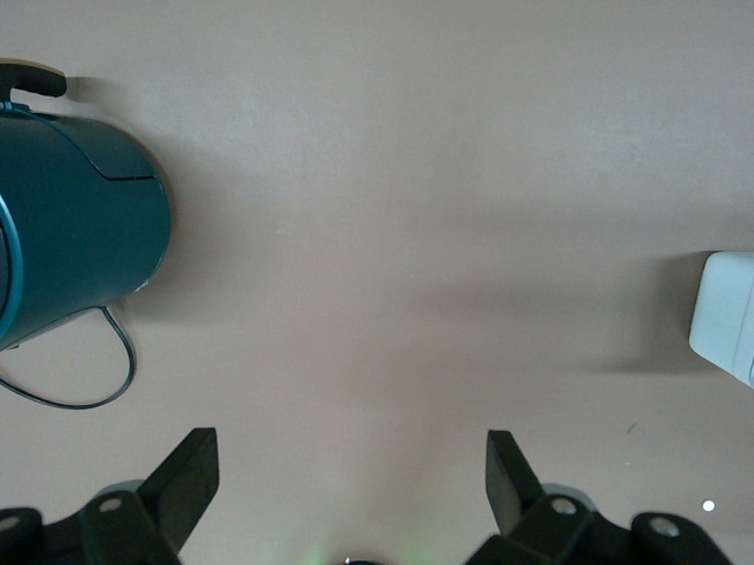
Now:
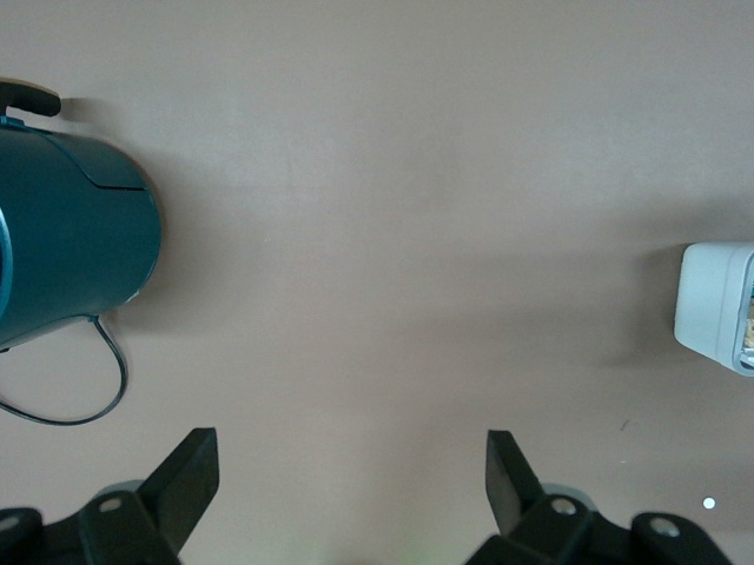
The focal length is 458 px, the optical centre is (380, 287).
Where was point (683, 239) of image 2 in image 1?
[707, 247]
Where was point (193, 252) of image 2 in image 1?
[203, 242]
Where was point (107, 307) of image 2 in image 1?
[116, 298]
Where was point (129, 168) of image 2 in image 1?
[138, 155]
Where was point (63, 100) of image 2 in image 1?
[68, 79]
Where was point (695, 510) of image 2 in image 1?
[695, 511]
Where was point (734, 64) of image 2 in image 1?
out of view
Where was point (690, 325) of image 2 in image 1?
[708, 334]
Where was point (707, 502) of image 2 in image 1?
[707, 504]
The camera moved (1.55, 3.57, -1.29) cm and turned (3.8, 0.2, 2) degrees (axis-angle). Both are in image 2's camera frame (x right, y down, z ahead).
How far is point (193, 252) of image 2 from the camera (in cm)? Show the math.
Same point in image 1: (203, 242)
Lens distortion: small
Corrected for the turn = (203, 242) rotated by (-3.8, -0.2, -2) degrees = (201, 279)
Disparity in y = 279 - 252 = 27 px
Pixels from centre = 279 - 287 = -8 px
Depth = (focal length * move down - pixels from centre * move ahead) / disparity = (458 * 3.57 - (-8) * (-1.29)) / 27 = (1635.06 - 10.32) / 27 = 1624.74 / 27 = 60.2 cm
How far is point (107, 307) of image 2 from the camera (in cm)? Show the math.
Same point in image 1: (116, 298)
Lens distortion: small
Corrected for the turn = (116, 298) rotated by (-3.8, -0.2, -2) degrees = (114, 338)
Disparity in y = 338 - 307 = 31 px
Pixels from centre = 338 - 287 = 51 px
Depth = (focal length * move down - pixels from centre * move ahead) / disparity = (458 * 3.57 - 51 * (-1.29)) / 31 = (1635.06 - (-65.79)) / 31 = 1700.85 / 31 = 54.9 cm
